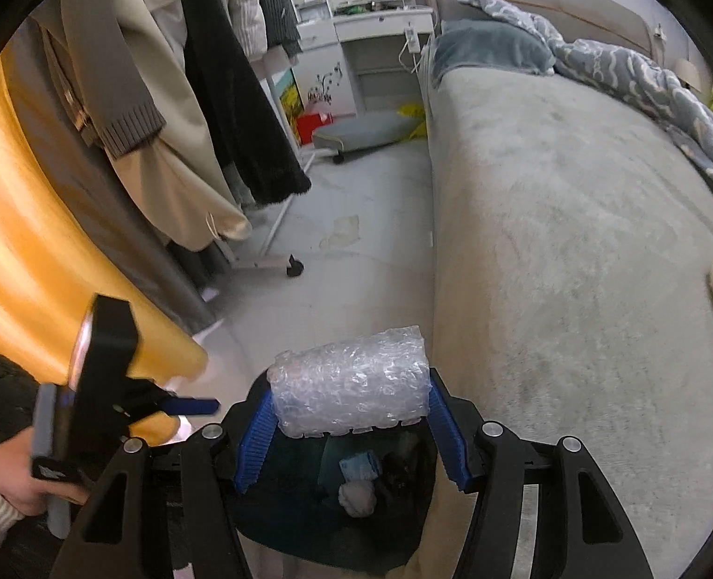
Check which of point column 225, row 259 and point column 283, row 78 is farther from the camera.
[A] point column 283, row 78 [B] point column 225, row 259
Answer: [A]
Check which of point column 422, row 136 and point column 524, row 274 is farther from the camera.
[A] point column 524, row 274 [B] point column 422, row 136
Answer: [B]
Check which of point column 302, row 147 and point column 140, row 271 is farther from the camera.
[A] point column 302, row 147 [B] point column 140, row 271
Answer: [A]
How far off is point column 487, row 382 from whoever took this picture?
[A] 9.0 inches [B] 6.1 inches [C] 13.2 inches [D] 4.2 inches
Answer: [B]
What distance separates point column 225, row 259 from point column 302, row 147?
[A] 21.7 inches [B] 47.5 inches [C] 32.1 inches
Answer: [C]
